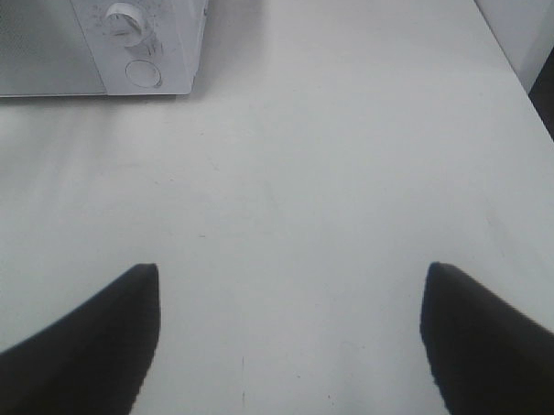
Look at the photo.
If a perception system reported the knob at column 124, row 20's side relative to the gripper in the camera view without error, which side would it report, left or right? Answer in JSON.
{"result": "left"}
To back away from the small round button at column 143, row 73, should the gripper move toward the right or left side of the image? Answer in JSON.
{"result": "right"}
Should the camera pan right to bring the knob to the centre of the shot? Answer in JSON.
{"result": "no"}
